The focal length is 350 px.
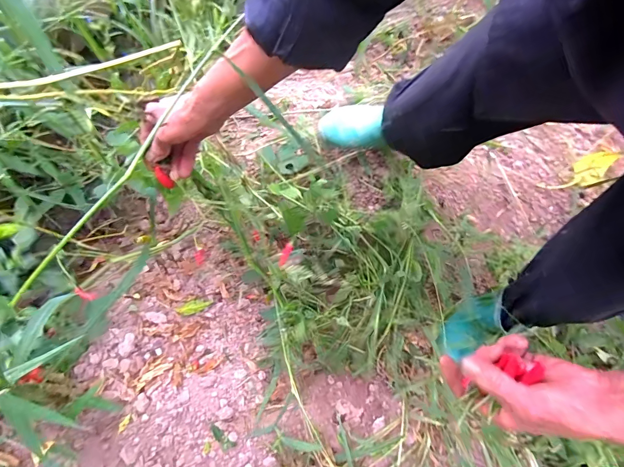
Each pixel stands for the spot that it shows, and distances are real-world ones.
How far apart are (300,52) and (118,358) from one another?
67.3 centimetres

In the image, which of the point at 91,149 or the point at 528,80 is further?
the point at 91,149

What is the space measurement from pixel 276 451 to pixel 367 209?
552mm

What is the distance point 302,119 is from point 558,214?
0.672 metres

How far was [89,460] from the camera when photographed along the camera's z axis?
0.676m

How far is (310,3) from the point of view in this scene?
0.273 m

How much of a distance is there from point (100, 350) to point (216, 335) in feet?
0.726

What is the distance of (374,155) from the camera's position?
866 mm

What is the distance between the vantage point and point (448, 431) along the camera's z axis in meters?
0.662

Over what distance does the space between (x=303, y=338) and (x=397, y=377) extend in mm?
213

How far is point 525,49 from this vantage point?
329mm

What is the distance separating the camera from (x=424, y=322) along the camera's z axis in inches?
29.07

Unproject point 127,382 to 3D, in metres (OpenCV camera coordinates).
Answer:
(-0.358, 0.290, 0.678)

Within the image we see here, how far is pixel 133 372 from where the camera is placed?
0.685 meters

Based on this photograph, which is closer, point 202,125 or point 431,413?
point 202,125

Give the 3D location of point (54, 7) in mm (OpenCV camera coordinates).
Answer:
(-703, -618, 954)

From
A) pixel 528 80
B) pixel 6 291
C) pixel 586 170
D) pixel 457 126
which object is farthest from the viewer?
pixel 586 170

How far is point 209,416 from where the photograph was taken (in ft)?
2.129

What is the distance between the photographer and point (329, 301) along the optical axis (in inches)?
31.27

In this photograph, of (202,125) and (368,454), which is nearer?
(202,125)

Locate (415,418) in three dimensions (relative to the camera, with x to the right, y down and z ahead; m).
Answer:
(0.196, 0.351, 0.662)

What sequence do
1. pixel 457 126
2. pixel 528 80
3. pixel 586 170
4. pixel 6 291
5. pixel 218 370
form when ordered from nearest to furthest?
pixel 528 80, pixel 457 126, pixel 6 291, pixel 218 370, pixel 586 170

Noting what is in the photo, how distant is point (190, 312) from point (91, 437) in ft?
0.937
